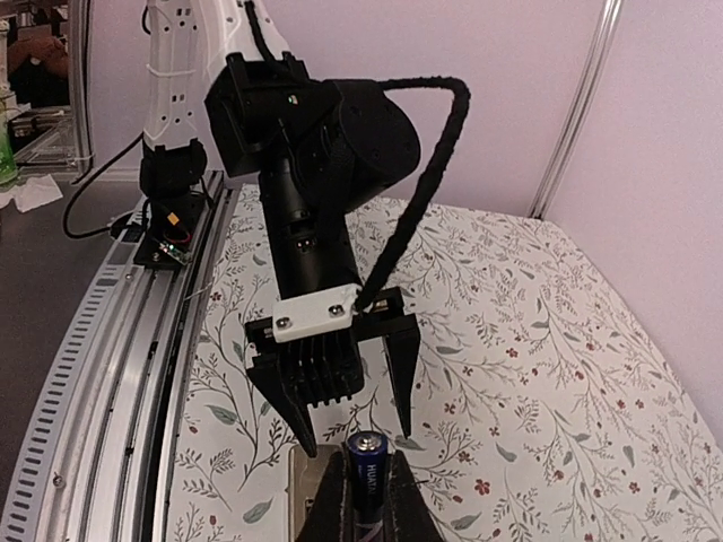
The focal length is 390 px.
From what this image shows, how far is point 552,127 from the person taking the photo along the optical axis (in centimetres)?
76.7

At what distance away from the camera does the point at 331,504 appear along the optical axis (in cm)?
6.7

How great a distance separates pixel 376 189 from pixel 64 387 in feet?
1.16

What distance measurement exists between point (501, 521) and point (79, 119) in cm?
88.7

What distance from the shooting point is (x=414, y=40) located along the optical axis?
24.27 inches

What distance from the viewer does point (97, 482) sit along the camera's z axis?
236 millimetres

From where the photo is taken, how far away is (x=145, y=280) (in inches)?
17.29

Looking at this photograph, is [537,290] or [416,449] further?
[537,290]

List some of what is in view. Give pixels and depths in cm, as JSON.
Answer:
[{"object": "remote", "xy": [307, 480], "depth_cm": 27.3}]

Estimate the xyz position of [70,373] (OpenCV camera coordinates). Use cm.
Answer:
(-29.9, 10.7, 30.6)

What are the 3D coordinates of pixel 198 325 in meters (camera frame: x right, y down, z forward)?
(-0.186, 0.065, 0.406)

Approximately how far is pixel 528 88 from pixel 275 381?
2.530ft

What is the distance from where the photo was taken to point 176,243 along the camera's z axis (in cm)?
48.8

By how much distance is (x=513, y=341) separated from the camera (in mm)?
481

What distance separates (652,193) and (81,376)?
2.930 feet

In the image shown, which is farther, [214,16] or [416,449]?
[416,449]

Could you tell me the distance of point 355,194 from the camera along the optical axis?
0.21 metres

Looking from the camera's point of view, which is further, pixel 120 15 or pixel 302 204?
pixel 120 15
